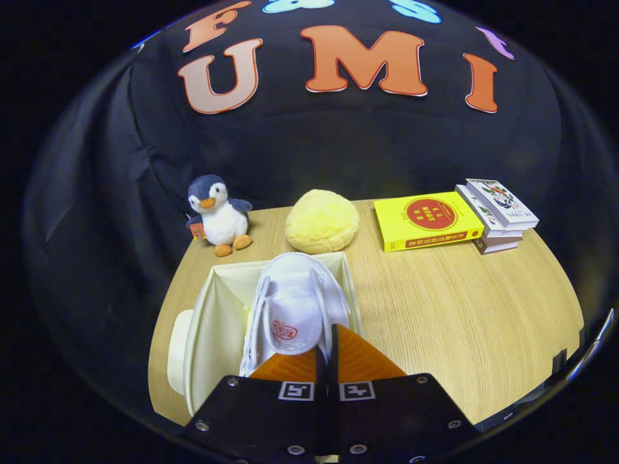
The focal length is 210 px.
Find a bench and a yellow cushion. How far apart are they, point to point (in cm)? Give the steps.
Bench: pixel (461, 309), depth: about 33.6 cm
Yellow cushion: pixel (321, 220), depth: about 42.3 cm
Offset in the image plane: about 34.4 cm
Depth offset = 42.3 - 33.6 = 8.7 cm
Straight-line distance = sqrt(offset in the image plane^2 + depth offset^2) = sqrt(34.4^2 + 8.7^2) = 35.5 cm
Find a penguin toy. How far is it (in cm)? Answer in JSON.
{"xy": [218, 215], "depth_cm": 47.3}
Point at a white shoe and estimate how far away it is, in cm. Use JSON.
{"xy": [293, 309], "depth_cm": 14.2}
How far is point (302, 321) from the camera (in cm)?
13.3
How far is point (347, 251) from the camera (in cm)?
48.5
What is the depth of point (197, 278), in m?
0.464
